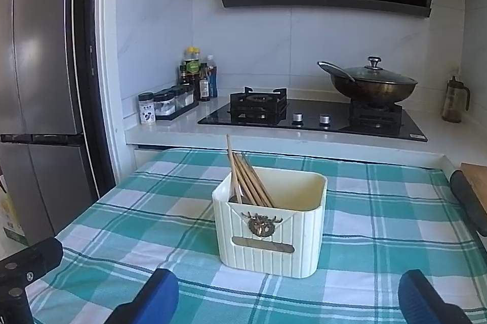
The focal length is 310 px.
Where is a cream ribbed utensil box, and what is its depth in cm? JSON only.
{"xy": [271, 241], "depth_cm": 44.3}
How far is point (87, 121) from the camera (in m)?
0.891
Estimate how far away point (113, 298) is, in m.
0.400
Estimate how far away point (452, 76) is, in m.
1.103
